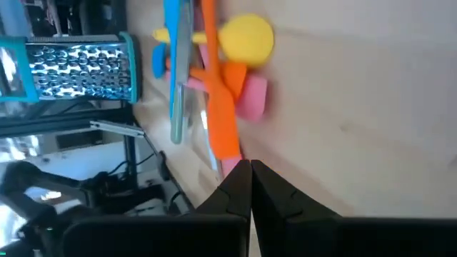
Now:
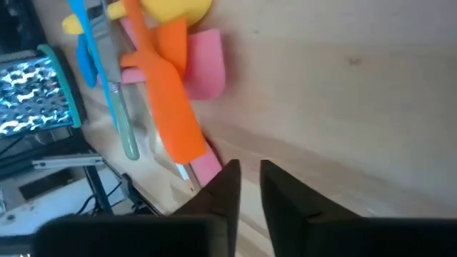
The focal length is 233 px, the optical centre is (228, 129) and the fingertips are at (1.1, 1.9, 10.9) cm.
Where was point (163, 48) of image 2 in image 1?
[226, 78]
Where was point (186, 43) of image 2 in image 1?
[243, 81]
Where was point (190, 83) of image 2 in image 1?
[238, 106]
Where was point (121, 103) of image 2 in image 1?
[180, 100]
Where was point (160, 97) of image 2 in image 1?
[216, 110]
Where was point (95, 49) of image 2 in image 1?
[174, 58]
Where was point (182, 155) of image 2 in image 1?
[219, 153]
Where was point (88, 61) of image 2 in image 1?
[162, 60]
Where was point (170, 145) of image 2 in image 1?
[214, 143]
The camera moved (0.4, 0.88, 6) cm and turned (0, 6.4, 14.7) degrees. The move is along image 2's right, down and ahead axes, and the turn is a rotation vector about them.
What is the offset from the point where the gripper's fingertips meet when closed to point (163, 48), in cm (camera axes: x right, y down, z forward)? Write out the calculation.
Same point in image 1: (226, 78)
Lens distortion: small
Corrected for the turn = (226, 78) rotated by (0, -6.4, -14.7) degrees = (187, 83)
Shift in y = 83 - 48 = 35 px
Pixels from centre = 83 - 129 = -46 px
Depth = (focal length * move down - pixels from centre * move ahead) / shift = (233 * 0.88 - (-46) * 6) / 35 = (205.04 - (-276)) / 35 = 481.04 / 35 = 13.7 cm
Right of the camera = (x - centre x) * depth / focal length = (163 - 228) * 13.7 / 233 = -3.8 cm
Down from the camera = (y - centre y) * depth / focal length = (48 - 129) * 13.7 / 233 = -4.8 cm
Offset = (right, down, depth) - fingertips = (-3.8, -4.8, 13.7) - (1.1, 1.9, 10.9) = (-4.9, -6.7, 2.8) cm
Between the fingers? no
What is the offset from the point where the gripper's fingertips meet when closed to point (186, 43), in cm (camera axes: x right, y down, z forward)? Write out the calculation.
Same point in image 1: (243, 81)
Lens distortion: small
Corrected for the turn = (243, 81) rotated by (0, -6.4, -14.7) degrees = (205, 82)
Shift in y = 82 - 43 = 39 px
Pixels from centre = 82 - 129 = -47 px
Depth = (focal length * move down - pixels from centre * move ahead) / shift = (233 * 0.88 - (-47) * 6) / 39 = (205.04 - (-282)) / 39 = 487.04 / 39 = 12.5 cm
Right of the camera = (x - centre x) * depth / focal length = (186 - 228) * 12.5 / 233 = -2.3 cm
Down from the camera = (y - centre y) * depth / focal length = (43 - 129) * 12.5 / 233 = -4.6 cm
Offset = (right, down, depth) - fingertips = (-2.3, -4.6, 12.5) - (1.1, 1.9, 10.9) = (-3.4, -6.5, 1.6) cm
Between the fingers? no
